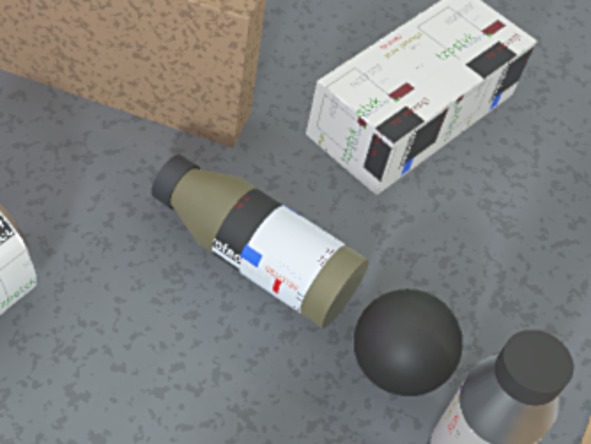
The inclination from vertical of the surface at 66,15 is 0 deg.
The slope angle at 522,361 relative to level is 0 deg.
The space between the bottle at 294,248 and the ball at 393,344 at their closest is 0.015 m.
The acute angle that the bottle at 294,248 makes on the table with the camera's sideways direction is 35 deg.
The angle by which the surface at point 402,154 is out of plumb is 0 deg.
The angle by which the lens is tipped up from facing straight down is 36 deg.
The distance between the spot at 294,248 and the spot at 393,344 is 0.076 m.
